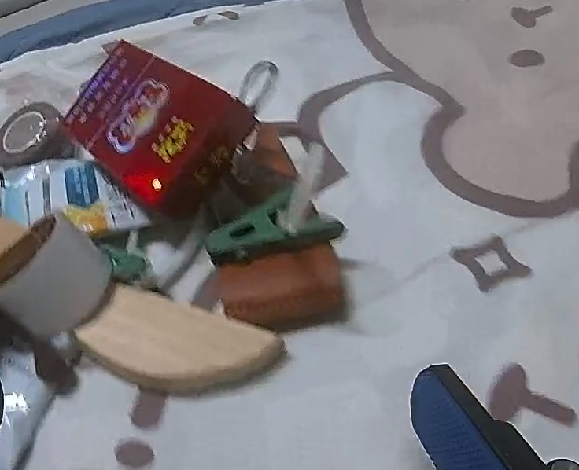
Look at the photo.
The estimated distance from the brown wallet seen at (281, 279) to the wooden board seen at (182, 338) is 0.04 m.
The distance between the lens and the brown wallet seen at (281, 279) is 0.18 m.
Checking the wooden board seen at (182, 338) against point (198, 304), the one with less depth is the wooden board seen at (182, 338).
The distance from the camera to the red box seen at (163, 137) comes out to 0.19 m.
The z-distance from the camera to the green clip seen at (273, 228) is 0.18 m.
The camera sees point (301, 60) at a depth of 0.28 m.
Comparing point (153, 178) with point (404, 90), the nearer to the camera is point (153, 178).
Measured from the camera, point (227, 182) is 0.20 m away.
